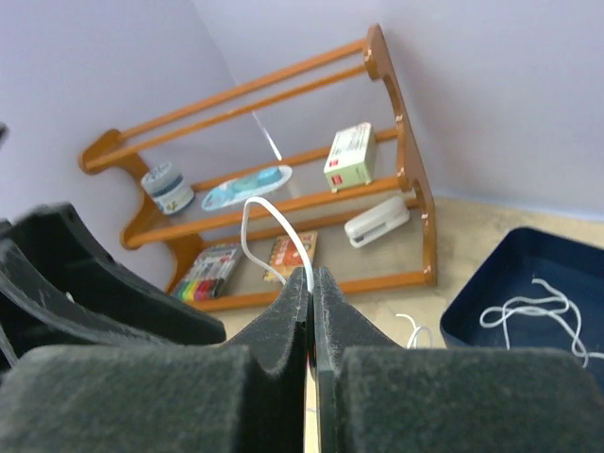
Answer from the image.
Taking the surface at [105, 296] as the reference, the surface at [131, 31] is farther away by 47.5 cm.
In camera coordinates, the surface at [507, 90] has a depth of 48.7 cm.
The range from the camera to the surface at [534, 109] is 48.2 cm.
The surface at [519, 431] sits 2.9 cm from the camera.
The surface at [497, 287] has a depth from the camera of 52.1 cm.
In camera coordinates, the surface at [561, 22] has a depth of 40.0 cm.
